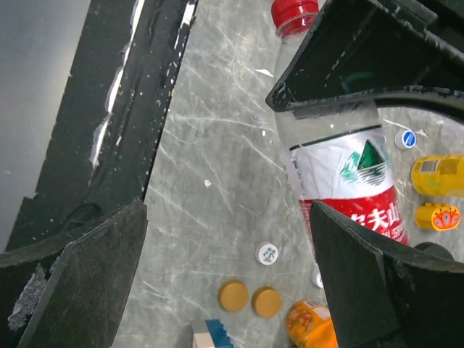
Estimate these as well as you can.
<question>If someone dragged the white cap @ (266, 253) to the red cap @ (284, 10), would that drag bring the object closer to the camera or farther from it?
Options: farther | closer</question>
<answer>closer</answer>
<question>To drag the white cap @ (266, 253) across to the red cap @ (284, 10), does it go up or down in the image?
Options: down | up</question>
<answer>up</answer>
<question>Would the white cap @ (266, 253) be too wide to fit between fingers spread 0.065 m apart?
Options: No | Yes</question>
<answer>No</answer>
